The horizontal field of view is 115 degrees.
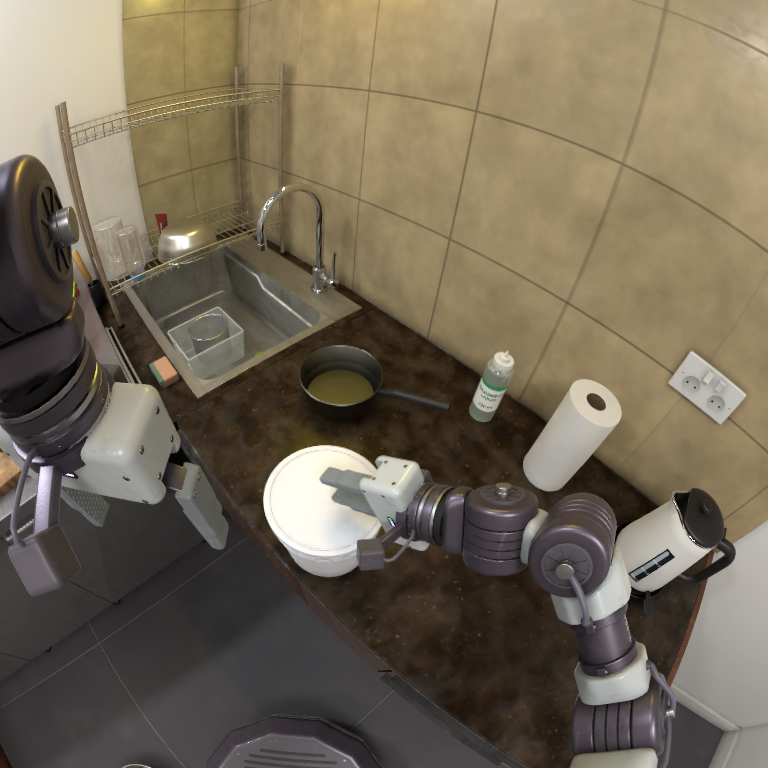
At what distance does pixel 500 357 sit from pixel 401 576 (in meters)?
0.456

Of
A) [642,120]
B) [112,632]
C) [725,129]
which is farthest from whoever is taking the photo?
[112,632]

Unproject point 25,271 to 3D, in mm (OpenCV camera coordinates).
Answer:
(-114, -36, 80)

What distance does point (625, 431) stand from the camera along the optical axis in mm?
722

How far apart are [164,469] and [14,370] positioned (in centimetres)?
9.5

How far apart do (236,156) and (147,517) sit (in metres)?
1.301

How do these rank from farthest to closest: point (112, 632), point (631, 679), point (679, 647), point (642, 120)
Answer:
point (112, 632) > point (679, 647) > point (642, 120) > point (631, 679)

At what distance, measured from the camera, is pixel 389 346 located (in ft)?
3.277

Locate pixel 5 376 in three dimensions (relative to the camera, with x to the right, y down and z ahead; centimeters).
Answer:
(-15.8, -0.3, 10.4)

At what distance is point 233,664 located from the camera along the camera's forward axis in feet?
3.332

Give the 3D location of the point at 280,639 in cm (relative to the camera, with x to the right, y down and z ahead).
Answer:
(-36.5, 90.1, 111.1)

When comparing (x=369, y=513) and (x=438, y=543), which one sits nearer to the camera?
(x=438, y=543)

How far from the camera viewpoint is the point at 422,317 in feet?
3.312

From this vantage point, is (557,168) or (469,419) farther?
(469,419)

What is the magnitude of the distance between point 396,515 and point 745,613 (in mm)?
1161

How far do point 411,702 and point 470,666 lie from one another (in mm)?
480

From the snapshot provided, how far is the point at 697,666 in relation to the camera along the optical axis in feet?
2.561

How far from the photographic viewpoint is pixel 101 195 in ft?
3.018

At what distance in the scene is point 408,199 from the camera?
838 millimetres

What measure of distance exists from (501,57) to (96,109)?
1.147 metres

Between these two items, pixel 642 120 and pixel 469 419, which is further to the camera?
pixel 469 419

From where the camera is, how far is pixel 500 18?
44.7 centimetres

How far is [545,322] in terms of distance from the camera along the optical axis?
75.4 cm
